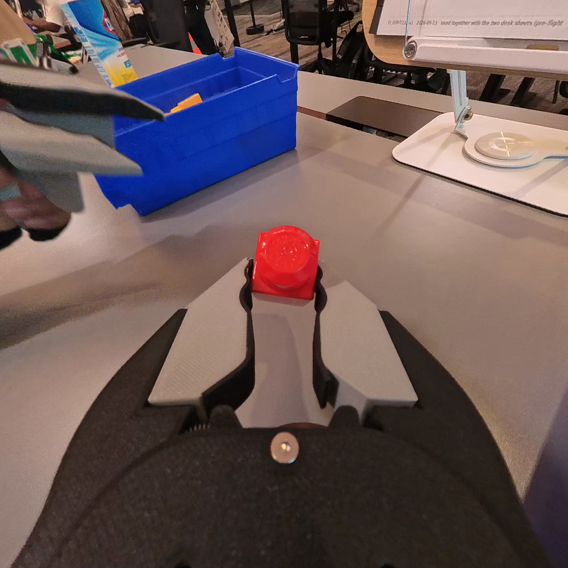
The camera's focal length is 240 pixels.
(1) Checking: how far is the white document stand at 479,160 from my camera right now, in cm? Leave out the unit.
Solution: 29.4
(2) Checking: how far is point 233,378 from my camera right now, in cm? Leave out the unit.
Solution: 6.8
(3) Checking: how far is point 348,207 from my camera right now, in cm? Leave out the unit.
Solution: 29.2
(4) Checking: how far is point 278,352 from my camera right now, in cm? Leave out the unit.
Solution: 20.0
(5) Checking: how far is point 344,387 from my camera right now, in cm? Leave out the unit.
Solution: 6.6
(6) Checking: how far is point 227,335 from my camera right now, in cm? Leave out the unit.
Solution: 8.2
